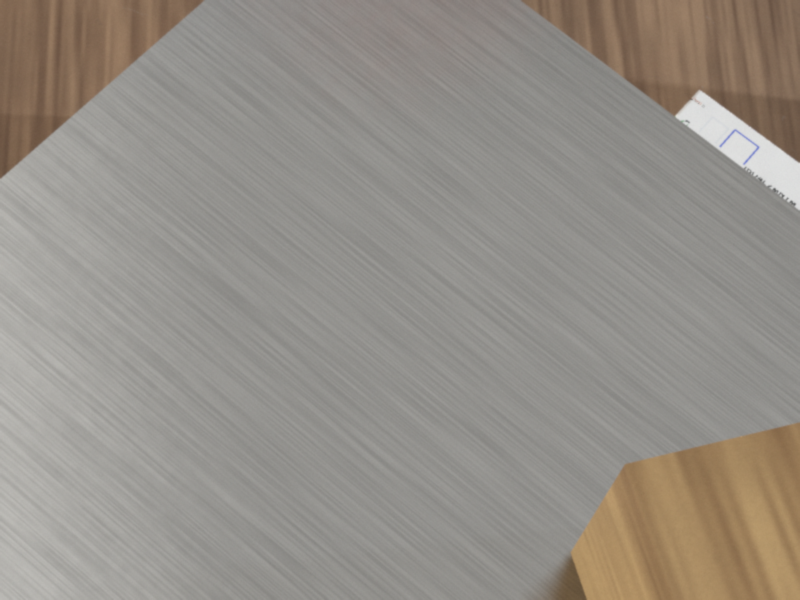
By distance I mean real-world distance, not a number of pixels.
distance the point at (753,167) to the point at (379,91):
21.1 cm.
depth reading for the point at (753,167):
62.3 cm.
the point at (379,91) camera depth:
44.5 cm.
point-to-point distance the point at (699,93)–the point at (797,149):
15.5 cm.
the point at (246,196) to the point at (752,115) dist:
39.3 cm.
